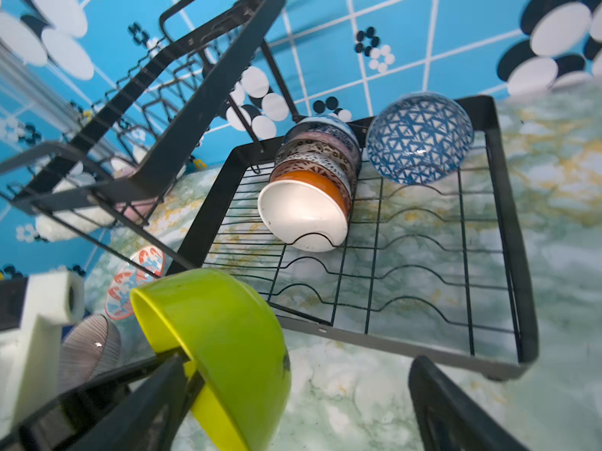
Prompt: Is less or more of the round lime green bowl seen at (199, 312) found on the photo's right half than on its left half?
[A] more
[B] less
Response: B

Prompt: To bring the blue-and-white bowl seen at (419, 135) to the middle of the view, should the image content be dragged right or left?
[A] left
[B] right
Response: A

